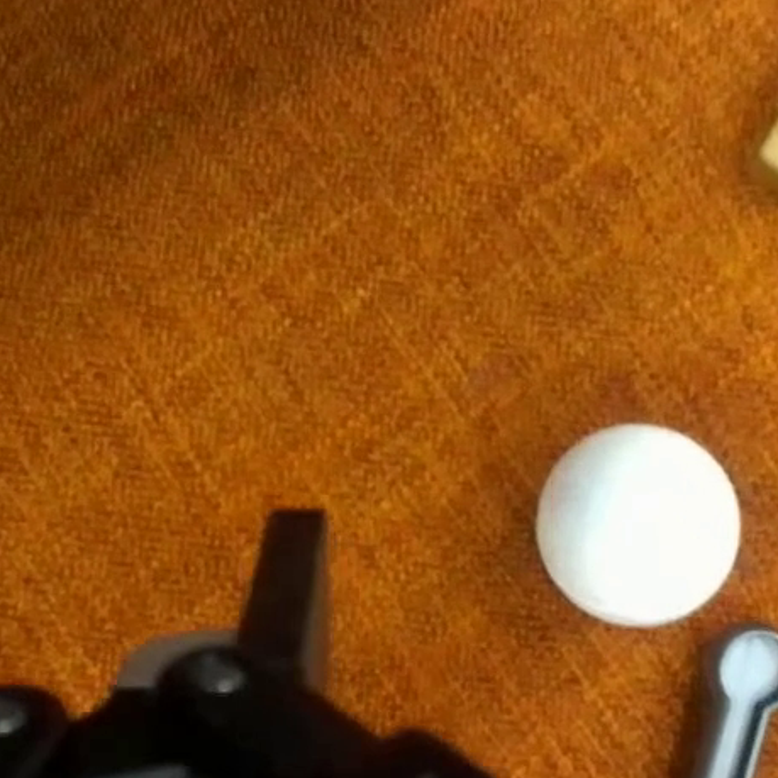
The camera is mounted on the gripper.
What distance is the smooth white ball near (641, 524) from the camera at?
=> Looks like 229 mm.
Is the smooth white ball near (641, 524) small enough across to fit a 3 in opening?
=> Yes
